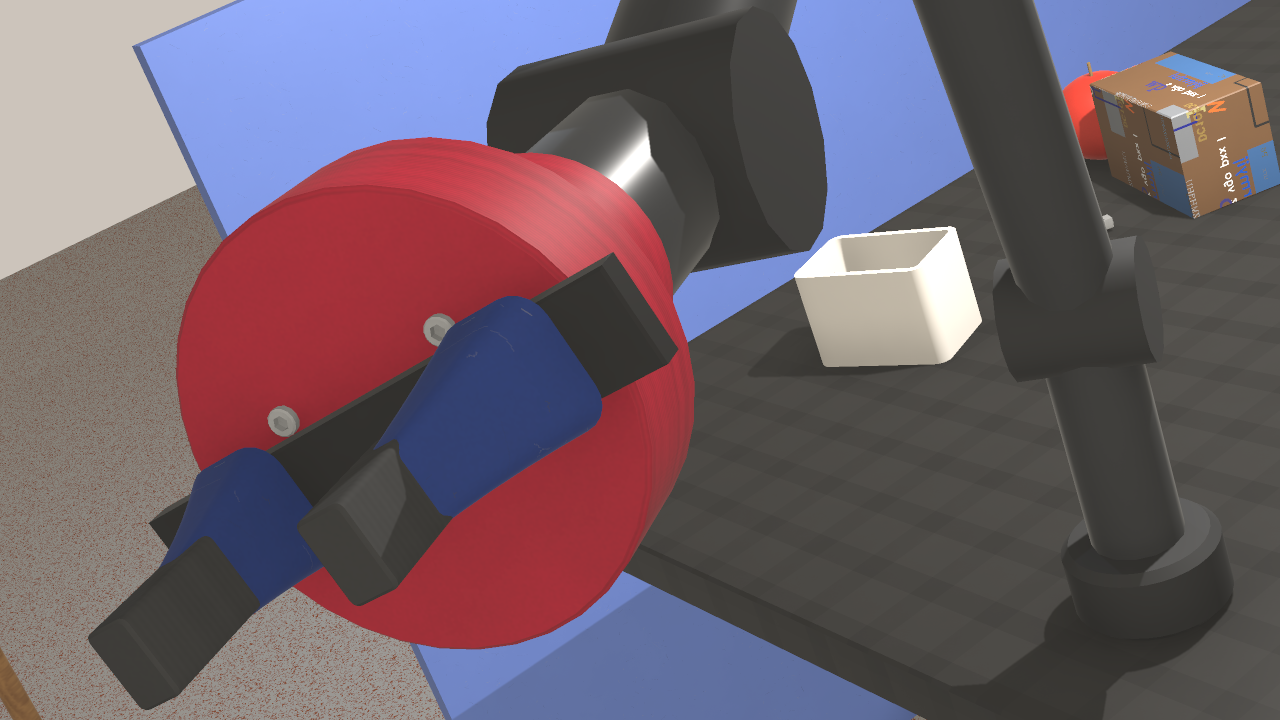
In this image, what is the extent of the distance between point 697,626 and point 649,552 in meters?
0.666

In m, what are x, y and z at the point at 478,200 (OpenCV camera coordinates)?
(-0.023, -0.023, 0.251)

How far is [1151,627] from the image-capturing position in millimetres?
745

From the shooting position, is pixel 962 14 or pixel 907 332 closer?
pixel 962 14

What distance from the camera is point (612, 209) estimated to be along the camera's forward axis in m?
0.301

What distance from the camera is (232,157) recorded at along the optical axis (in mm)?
1316

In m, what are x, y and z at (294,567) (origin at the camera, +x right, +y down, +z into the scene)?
(-0.052, 0.031, 0.262)

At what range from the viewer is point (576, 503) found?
26.2 centimetres

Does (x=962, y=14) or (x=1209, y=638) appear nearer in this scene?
(x=962, y=14)

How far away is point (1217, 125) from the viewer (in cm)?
110.7

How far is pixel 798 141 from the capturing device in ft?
1.245

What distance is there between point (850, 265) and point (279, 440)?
884 millimetres

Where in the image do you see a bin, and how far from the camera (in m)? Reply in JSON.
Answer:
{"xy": [889, 300], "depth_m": 1.059}

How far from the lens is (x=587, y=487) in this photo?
0.855 feet

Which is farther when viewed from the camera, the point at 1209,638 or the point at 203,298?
the point at 1209,638

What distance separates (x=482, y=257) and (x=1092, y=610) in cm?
56.9

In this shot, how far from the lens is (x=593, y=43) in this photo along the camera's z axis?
146.8 cm

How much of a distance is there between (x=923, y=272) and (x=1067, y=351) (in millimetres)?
339
